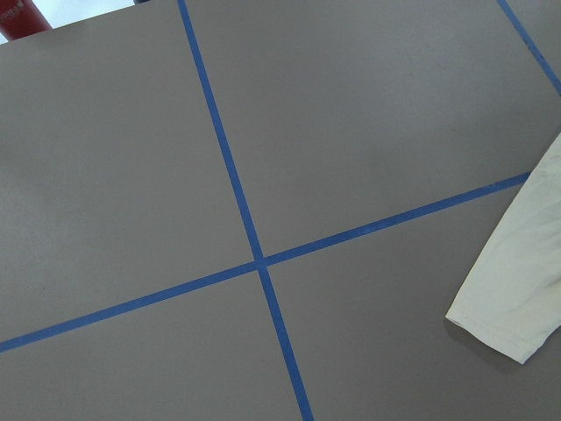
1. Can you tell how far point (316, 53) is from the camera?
20.4 inches
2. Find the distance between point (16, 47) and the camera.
21.4 inches
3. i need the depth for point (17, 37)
22.4 inches
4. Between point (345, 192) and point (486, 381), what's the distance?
9.1 inches
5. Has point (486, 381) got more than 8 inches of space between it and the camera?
yes
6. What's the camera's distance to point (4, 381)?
15.9 inches
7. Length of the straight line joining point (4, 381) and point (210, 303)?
8.6 inches
